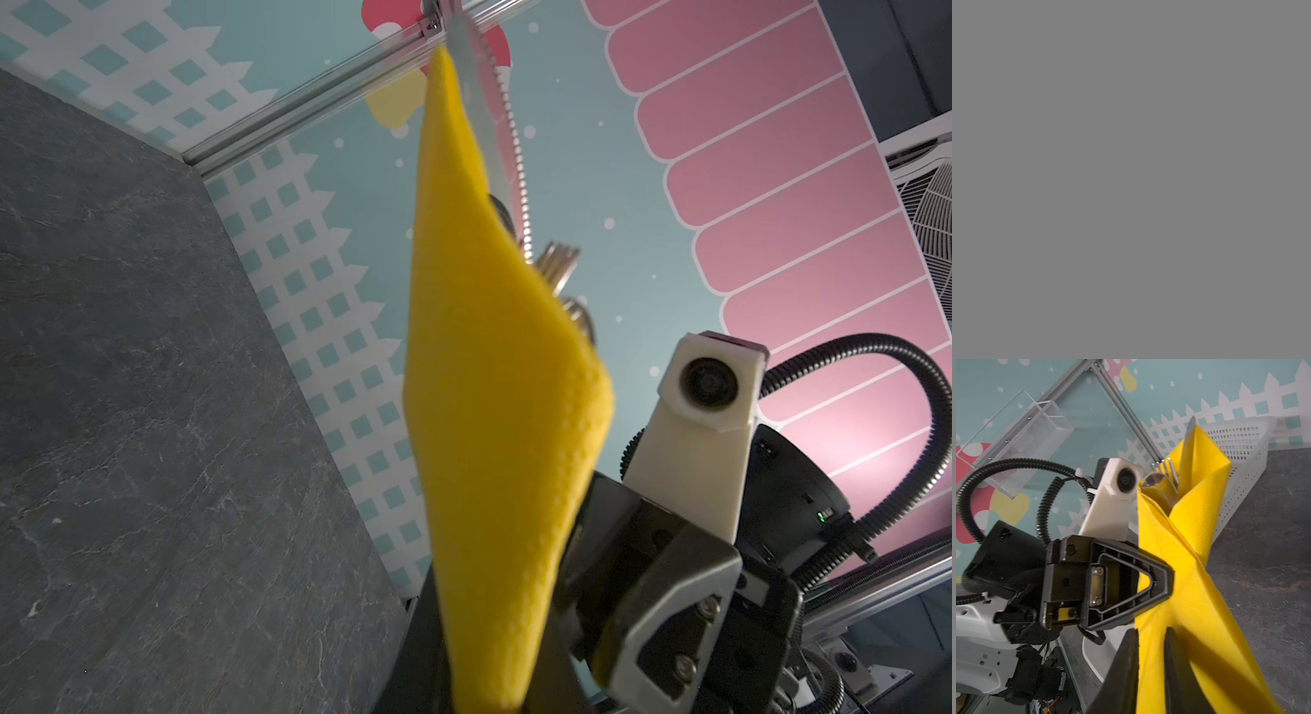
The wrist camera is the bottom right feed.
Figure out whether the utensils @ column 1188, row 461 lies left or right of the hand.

right

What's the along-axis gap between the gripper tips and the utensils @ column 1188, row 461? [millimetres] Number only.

75

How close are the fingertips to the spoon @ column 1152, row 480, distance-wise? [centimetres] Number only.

9.5

